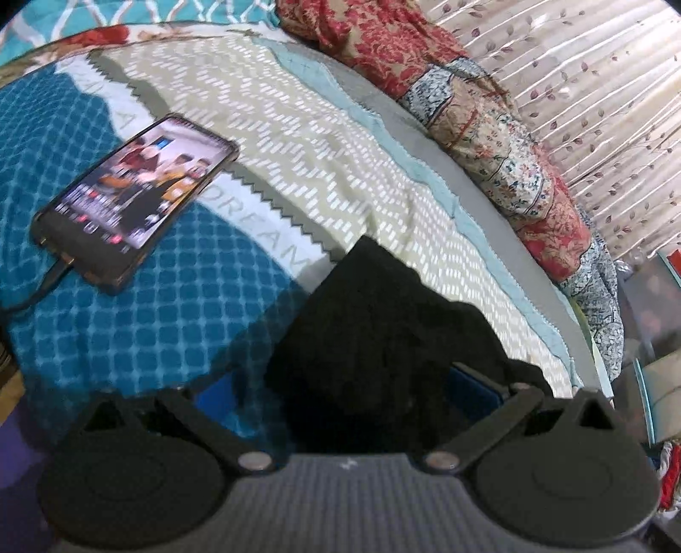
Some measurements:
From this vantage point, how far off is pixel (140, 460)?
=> Its depth is about 52 mm.
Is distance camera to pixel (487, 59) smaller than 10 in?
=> No.
